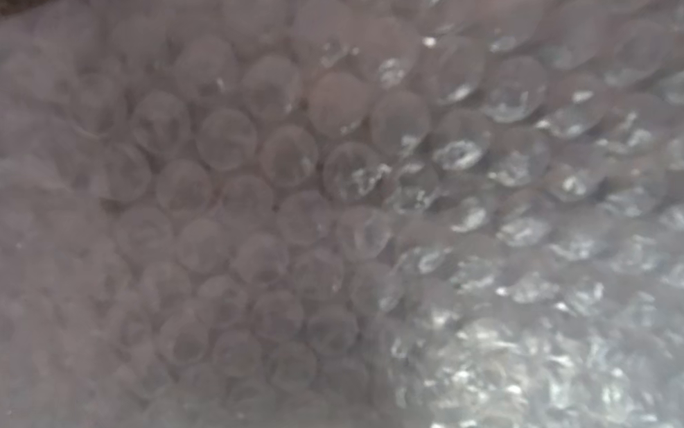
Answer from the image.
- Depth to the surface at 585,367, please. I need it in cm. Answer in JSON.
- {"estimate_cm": 10.7}
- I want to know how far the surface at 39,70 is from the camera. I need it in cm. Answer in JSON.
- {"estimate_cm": 8.6}
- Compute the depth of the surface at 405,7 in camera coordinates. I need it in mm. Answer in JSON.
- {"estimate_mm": 91}
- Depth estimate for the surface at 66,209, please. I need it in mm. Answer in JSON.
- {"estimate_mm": 90}
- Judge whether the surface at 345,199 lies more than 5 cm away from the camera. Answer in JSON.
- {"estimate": true}
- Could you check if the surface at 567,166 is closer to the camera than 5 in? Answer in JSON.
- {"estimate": true}
